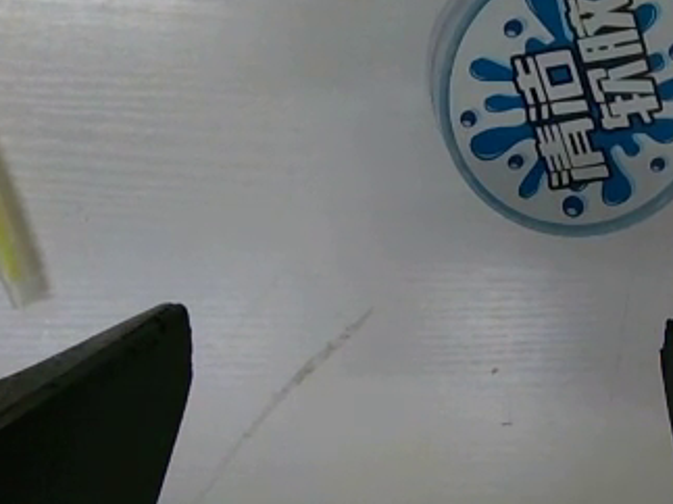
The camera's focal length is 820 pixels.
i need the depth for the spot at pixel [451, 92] 17.3cm
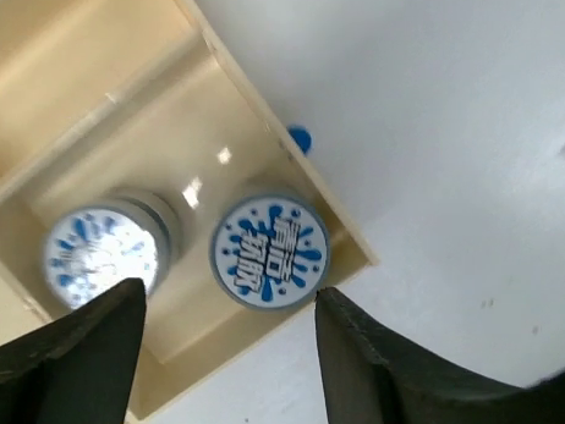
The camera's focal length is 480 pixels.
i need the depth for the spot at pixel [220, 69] 30.2cm
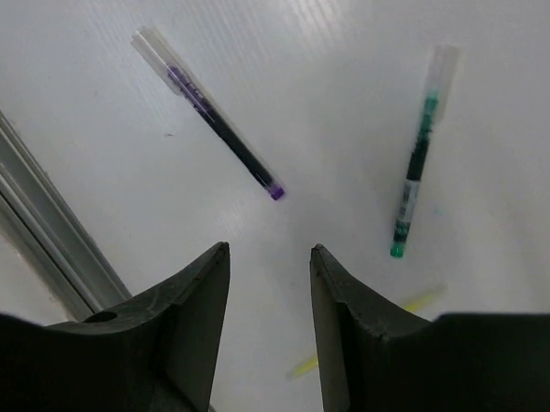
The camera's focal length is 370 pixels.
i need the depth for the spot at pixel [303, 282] 28.8cm
